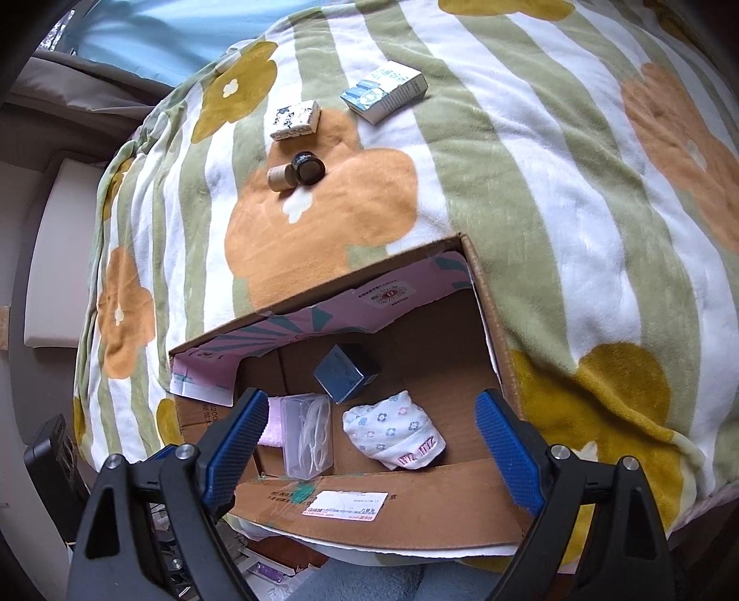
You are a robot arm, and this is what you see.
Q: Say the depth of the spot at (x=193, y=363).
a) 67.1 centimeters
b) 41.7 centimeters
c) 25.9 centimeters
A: c
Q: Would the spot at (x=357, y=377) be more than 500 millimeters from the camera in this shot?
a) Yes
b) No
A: b
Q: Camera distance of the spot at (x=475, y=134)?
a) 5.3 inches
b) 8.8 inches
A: b
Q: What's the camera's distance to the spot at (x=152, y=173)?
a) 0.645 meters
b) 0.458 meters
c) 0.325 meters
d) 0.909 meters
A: b
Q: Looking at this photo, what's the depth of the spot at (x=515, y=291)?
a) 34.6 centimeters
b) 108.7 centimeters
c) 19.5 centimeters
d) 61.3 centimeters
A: c
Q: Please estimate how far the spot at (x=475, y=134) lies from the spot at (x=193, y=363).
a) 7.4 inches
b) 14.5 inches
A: b
